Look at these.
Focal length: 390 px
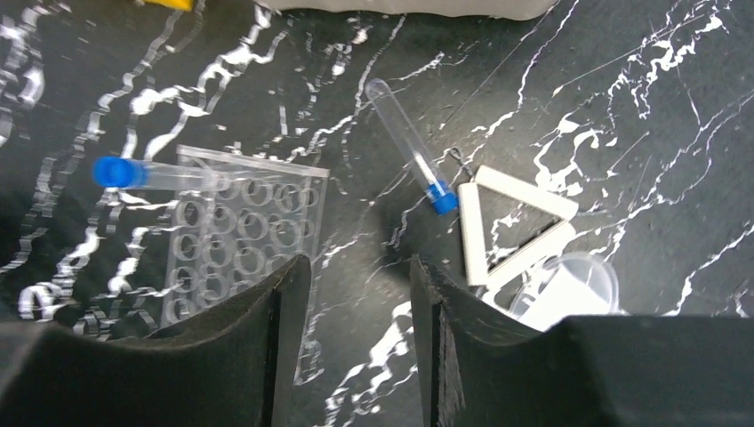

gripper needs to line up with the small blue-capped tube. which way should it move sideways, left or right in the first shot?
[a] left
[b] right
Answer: [b]
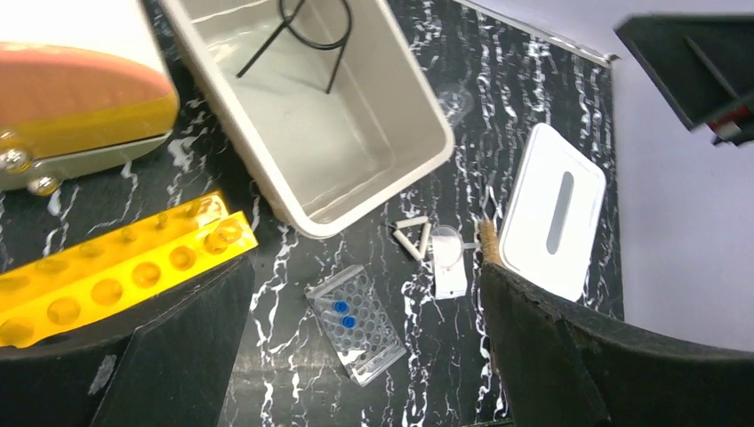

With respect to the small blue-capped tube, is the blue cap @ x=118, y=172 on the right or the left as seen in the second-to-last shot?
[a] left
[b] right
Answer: [a]
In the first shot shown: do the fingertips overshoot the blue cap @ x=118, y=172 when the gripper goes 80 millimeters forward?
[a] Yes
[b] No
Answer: [a]
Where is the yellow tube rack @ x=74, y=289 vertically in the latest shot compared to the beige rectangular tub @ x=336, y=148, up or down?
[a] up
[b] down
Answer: [b]
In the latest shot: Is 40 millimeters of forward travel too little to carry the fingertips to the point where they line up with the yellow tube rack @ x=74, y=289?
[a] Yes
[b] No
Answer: [a]
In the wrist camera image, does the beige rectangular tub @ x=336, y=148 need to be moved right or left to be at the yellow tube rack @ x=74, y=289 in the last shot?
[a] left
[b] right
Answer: [a]
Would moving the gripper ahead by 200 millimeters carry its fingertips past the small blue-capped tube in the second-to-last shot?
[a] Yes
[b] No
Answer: [a]
